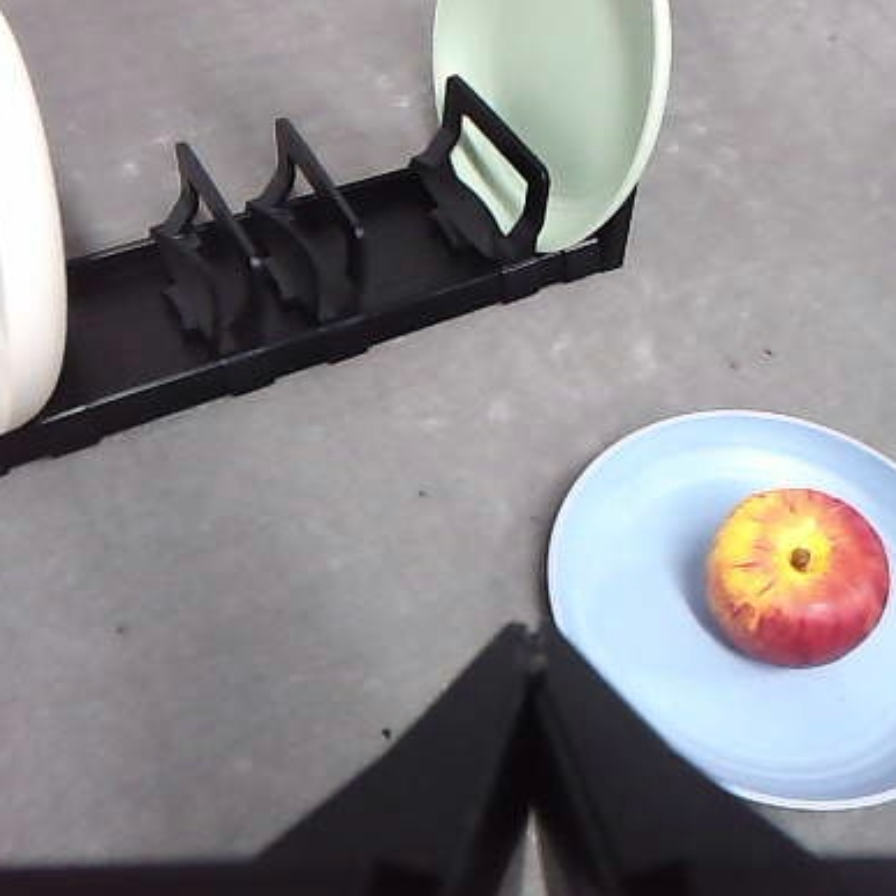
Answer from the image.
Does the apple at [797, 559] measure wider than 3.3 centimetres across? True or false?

true

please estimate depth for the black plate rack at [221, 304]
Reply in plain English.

From the lens, the black plate rack at [221, 304] is about 54.0 centimetres away.

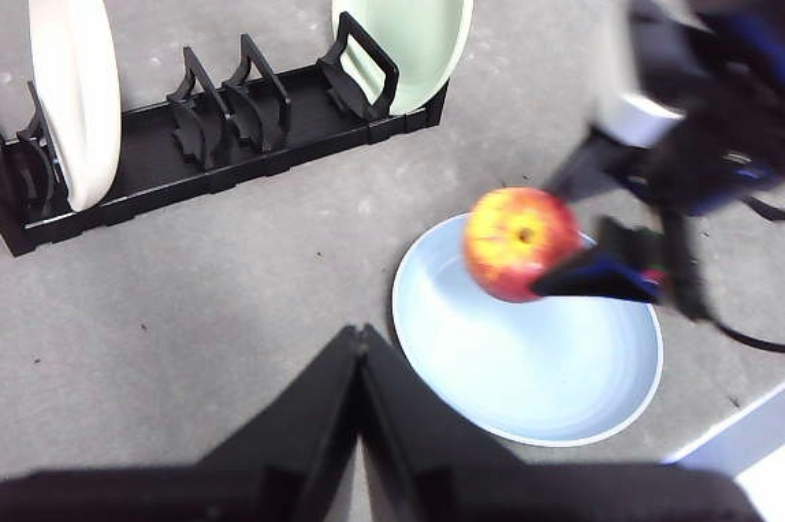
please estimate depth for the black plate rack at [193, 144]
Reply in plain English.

From the lens, the black plate rack at [193, 144] is about 55.6 centimetres away.

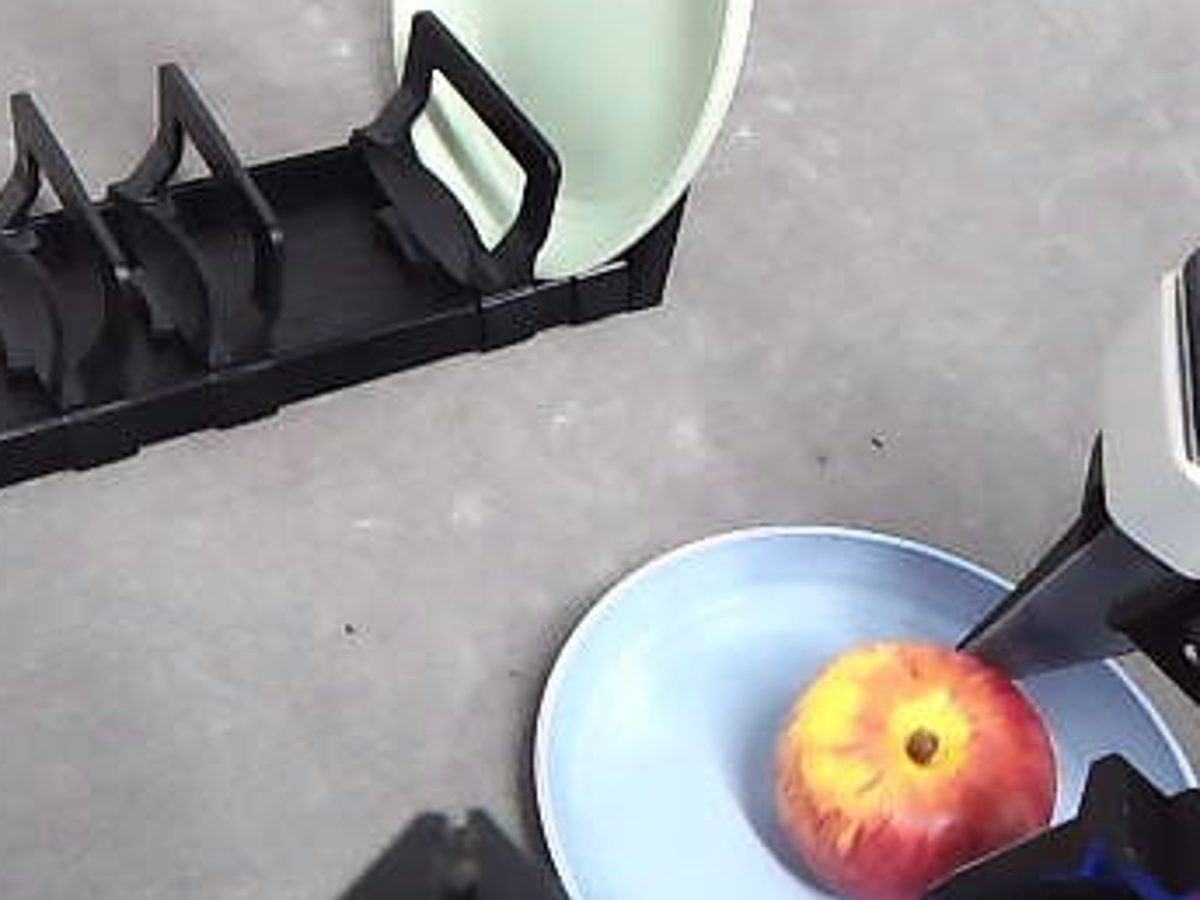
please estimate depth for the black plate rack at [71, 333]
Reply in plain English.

From the lens, the black plate rack at [71, 333] is about 55.4 centimetres away.

